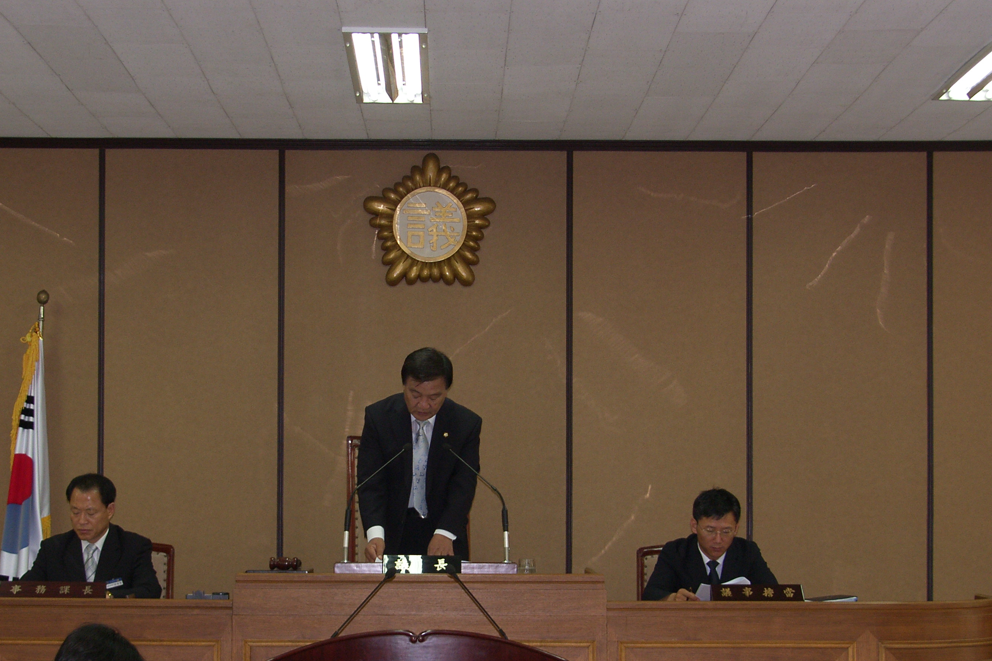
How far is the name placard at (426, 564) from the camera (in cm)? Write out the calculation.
Edges: (382, 563), (461, 565)
Actual span ≈ 28.7 cm
Span in pixels = sqrt((461 - 382)^2 + (565 - 563)^2) = 79 px
Focal length ≈ 2120 px
Depth = focal length * actual span / span in pixels = 2120 * 28.7 / 79 = 770.2 cm
